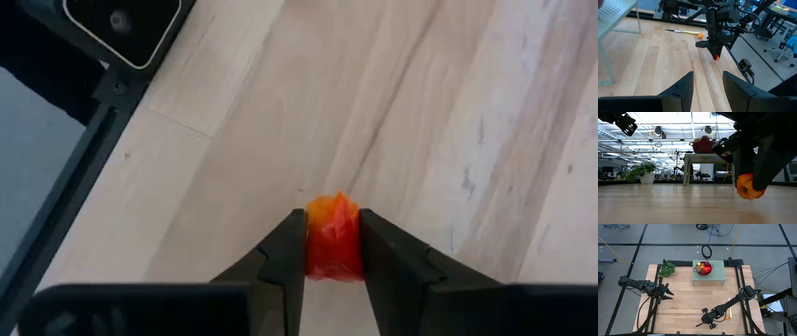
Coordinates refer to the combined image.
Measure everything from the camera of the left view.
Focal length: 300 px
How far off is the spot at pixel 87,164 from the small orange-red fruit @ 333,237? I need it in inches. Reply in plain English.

The vector from the small orange-red fruit @ 333,237 to the spot at pixel 87,164 has a length of 4.8 in.

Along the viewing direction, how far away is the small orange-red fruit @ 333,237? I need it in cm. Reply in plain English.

Relative to the camera, the small orange-red fruit @ 333,237 sits at a depth of 9.1 cm.

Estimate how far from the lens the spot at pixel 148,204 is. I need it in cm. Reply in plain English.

Relative to the camera, the spot at pixel 148,204 sits at a depth of 13.5 cm.

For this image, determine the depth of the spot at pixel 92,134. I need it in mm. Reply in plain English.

The z-distance from the camera to the spot at pixel 92,134 is 142 mm.

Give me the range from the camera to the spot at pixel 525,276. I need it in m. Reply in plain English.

The spot at pixel 525,276 appears at a camera distance of 0.114 m.

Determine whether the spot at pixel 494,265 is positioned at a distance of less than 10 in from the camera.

yes

